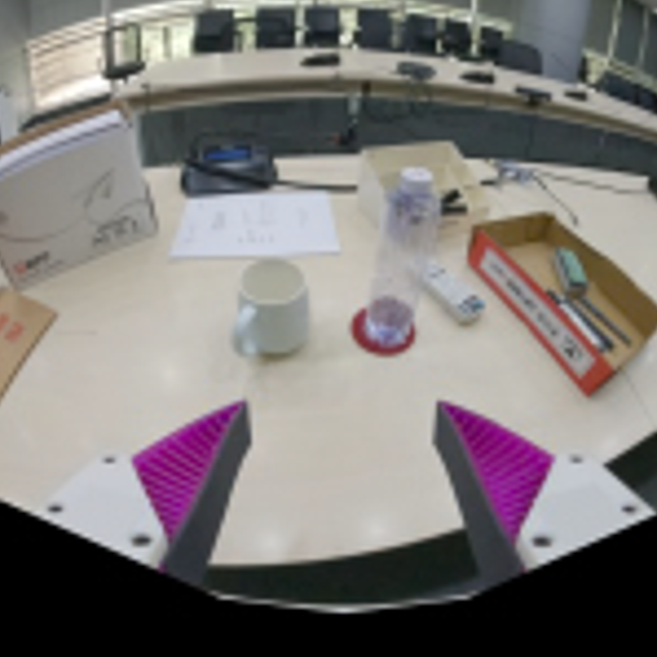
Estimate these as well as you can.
Work out which of the pale mug @ column 271, row 310 and the white box @ column 63, row 200 is closer to the camera. -> the pale mug
Work out which of the surface at column 205, row 279 and the beige table @ column 160, row 368 is closer to the camera. -> the beige table @ column 160, row 368
Work out which of the surface at column 209, row 279 and the surface at column 108, row 33 is closer to the camera. -> the surface at column 209, row 279
Work out which of the surface at column 548, row 2 and the pink coaster @ column 363, row 337 is closer to the camera. -> the pink coaster @ column 363, row 337
Work out which of the open cardboard box @ column 571, row 297 and the surface at column 297, row 187 is closer to the camera. -> the open cardboard box @ column 571, row 297
Quick one: depth of the surface at column 363, row 257? Answer in cm. -> 63.4 centimeters
Tell me the distance from the viewpoint to the surface at column 315, row 266. Answer in cm. -> 61.5 centimeters
